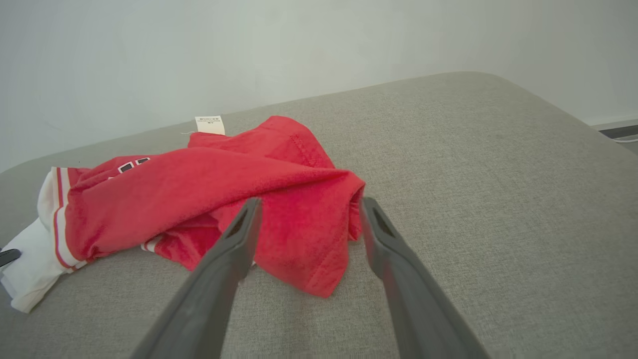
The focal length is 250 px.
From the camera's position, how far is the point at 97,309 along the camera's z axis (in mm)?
188

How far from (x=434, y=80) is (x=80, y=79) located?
752mm

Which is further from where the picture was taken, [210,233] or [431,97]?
[431,97]

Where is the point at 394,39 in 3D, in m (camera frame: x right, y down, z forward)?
(0.159, -0.294, 0.511)

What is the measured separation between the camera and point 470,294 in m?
0.155

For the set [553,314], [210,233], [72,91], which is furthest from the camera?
[72,91]

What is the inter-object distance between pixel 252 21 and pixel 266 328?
1.749 ft

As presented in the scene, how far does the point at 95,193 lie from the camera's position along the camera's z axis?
21.4 centimetres

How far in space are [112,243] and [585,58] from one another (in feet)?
3.069

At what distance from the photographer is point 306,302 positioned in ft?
0.549

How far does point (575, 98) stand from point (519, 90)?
0.508 meters

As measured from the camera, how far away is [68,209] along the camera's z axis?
22.0cm

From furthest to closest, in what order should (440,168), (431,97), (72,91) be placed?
(72,91) → (431,97) → (440,168)

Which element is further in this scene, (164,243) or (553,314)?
(164,243)

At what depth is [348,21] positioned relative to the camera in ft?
1.600

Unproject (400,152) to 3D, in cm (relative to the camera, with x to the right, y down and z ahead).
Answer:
(8.6, -2.8, 25.6)

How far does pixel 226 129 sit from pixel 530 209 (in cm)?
35.5

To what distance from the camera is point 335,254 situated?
0.157 meters

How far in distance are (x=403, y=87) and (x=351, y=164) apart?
0.196 metres

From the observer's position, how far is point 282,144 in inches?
8.13

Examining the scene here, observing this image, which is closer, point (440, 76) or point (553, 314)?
point (553, 314)

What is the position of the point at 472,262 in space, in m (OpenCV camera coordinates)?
(0.106, 0.057, 0.167)

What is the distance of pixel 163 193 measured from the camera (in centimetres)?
18.6
